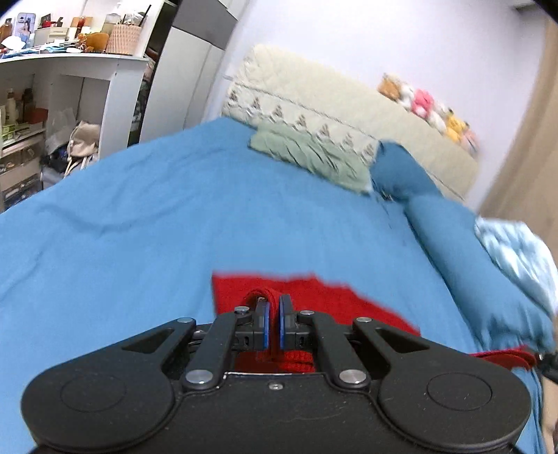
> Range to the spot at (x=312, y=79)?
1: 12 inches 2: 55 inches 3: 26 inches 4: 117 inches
2
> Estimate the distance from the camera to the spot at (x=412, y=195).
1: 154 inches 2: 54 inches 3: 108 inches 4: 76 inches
2
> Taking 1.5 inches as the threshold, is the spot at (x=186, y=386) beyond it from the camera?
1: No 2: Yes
2
